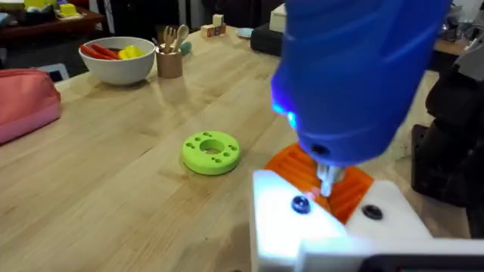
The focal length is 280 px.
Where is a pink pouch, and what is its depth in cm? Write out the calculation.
Position in the image: (26, 102)
Opposite edges: (30, 69), (30, 132)
Apparent span = 132 - 69 = 63 px
Real span ≈ 10.7 cm
Depth = focal length · real span / apparent span = 280 · 10.7 / 63 = 47.6 cm
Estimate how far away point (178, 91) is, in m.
0.602
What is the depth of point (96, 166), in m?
0.398
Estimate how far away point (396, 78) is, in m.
0.092
